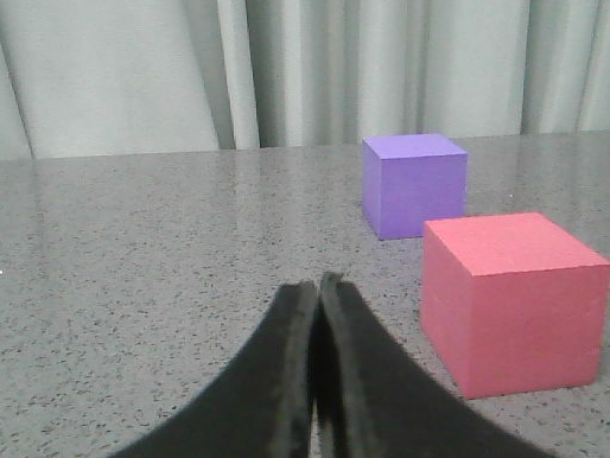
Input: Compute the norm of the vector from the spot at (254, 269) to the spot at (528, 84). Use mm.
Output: Close to 469 millimeters.
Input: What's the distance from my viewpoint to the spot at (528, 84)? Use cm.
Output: The camera is 68 centimeters from the spot at (528, 84).
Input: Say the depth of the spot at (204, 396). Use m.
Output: The camera is 0.08 meters from the spot at (204, 396).
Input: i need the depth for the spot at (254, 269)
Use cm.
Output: 37 centimeters, roughly.
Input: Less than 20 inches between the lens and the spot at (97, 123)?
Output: No
